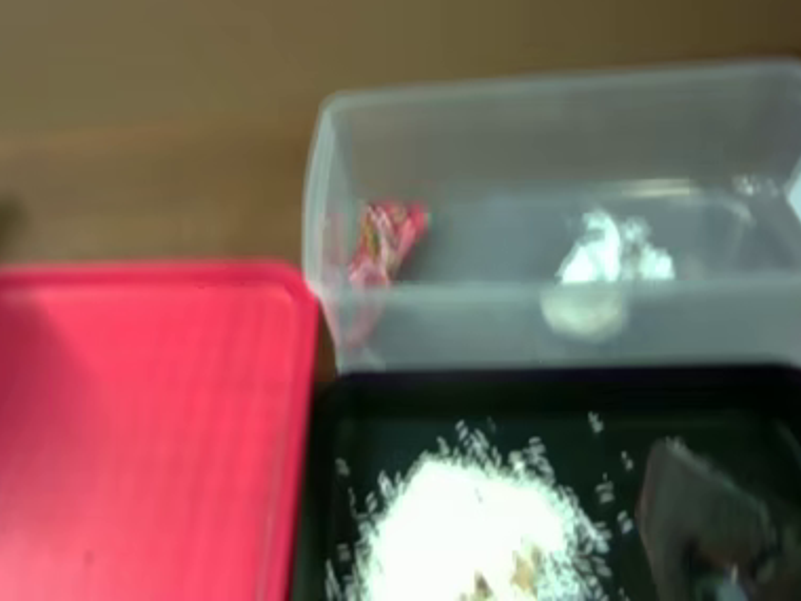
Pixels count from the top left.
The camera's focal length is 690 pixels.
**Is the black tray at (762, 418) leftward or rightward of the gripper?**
right

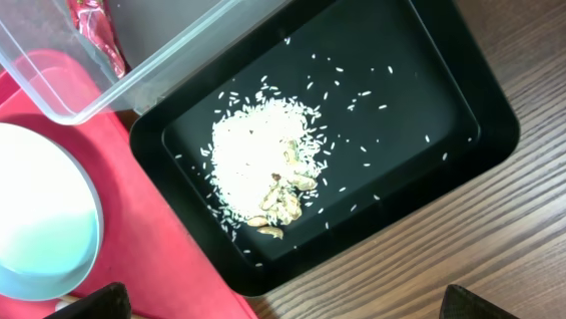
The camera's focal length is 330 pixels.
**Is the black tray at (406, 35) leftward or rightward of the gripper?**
right

